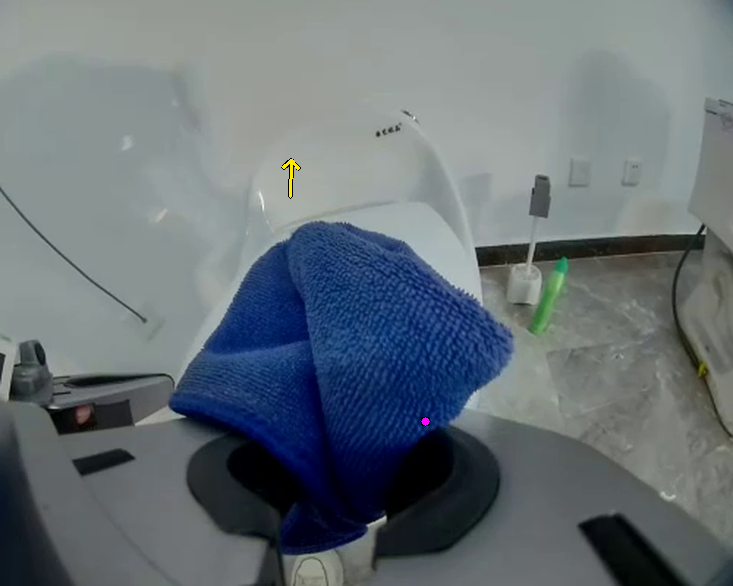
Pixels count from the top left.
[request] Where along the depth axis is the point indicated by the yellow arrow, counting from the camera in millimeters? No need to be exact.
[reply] 393 millimetres from the camera.
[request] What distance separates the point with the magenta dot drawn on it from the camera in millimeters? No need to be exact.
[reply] Looks like 58 millimetres.
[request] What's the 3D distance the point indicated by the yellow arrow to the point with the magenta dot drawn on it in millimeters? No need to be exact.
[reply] Best guess: 486 millimetres.
